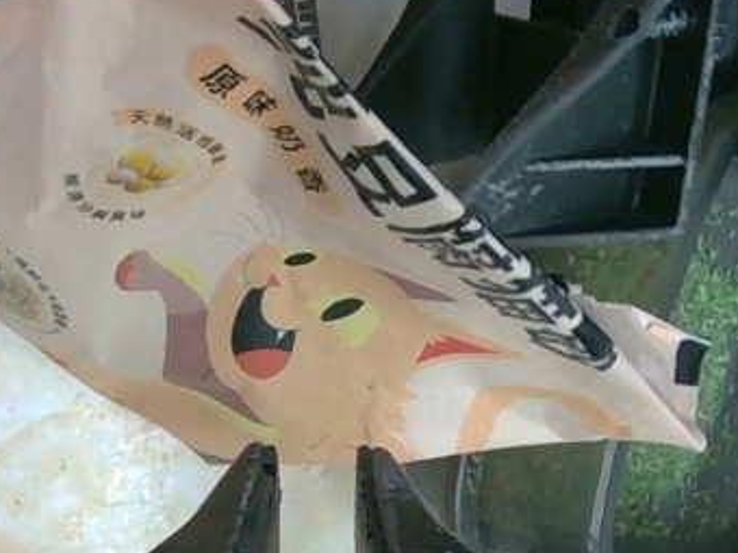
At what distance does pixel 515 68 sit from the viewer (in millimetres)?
343

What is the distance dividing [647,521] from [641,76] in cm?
35.3

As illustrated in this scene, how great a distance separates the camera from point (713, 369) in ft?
1.869

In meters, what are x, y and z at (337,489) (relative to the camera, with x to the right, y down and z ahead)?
(-0.015, 0.098, 0.425)

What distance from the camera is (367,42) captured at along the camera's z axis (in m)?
0.405

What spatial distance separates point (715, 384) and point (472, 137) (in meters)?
0.302

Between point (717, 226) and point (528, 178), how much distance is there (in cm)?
32.1

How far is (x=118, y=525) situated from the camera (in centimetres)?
36.2

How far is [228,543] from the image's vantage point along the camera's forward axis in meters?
0.099

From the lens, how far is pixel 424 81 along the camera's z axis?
1.104ft

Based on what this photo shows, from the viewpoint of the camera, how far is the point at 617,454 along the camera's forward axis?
0.348 m

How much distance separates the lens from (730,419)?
59.0cm

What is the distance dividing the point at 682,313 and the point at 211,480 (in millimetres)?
296

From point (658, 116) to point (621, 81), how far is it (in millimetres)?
17

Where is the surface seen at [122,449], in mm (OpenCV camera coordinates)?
(-97, 68, 360)

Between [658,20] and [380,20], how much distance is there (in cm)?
16.4

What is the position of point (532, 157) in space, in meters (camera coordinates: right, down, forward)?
(0.046, -0.034, 0.274)

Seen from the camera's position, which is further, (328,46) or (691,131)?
(328,46)

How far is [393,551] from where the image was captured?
99 mm
